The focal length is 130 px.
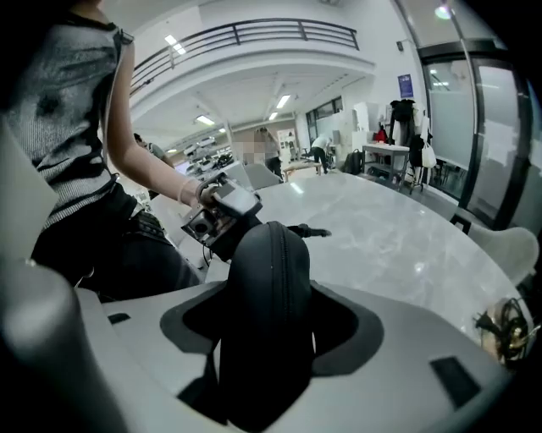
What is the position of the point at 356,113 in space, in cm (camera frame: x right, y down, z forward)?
(200.8, -248.6, 212.7)

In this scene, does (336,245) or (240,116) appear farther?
(240,116)

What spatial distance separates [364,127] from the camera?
2069 mm

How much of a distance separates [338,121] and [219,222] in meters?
4.138

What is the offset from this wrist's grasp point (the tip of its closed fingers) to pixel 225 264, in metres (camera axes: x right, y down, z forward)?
(-0.097, 0.051, 0.178)

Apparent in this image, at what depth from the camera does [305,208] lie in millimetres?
409

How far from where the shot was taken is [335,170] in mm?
2285

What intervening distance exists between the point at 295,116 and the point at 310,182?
637.0cm

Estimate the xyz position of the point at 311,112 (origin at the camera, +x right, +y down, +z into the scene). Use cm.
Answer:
(183.3, -477.6, 455.7)

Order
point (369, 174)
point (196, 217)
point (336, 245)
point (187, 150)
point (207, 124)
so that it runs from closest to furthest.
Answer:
point (196, 217)
point (336, 245)
point (187, 150)
point (369, 174)
point (207, 124)

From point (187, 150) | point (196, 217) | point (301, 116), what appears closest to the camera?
point (196, 217)

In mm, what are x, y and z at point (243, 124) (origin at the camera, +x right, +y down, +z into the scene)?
(-1124, -4068, 4649)

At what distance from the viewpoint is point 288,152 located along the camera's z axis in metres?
5.510

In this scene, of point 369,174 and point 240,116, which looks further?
point 240,116

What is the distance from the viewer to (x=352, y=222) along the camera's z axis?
0.299 metres

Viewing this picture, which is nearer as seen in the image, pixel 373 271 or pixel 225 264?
pixel 373 271

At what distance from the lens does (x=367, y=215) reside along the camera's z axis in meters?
0.308

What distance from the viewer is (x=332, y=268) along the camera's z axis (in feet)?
0.699

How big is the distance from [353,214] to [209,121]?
198.60 inches

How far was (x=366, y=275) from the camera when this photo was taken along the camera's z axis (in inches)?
7.12

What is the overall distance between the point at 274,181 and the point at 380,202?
0.882 m

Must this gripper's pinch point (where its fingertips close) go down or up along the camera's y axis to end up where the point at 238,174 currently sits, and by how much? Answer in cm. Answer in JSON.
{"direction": "up", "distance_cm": 13.1}

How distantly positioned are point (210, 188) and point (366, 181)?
633 millimetres

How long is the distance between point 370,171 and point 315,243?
315.5cm

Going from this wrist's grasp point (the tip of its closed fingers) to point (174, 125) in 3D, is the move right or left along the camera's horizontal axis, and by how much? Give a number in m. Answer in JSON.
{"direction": "left", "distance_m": 2.806}

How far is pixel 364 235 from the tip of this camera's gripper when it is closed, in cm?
26.9

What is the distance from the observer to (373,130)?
77.15 inches
